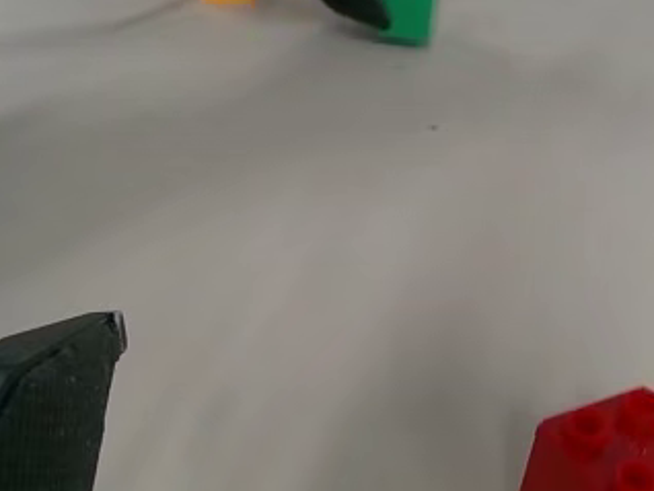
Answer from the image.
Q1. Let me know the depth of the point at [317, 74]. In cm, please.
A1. 40.5 cm

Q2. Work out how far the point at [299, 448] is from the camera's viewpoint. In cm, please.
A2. 21.5 cm

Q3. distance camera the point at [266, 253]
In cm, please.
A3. 28.5 cm

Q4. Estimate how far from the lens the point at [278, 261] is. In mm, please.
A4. 281 mm

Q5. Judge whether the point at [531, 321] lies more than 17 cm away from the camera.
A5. yep

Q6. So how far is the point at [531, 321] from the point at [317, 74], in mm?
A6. 195 mm

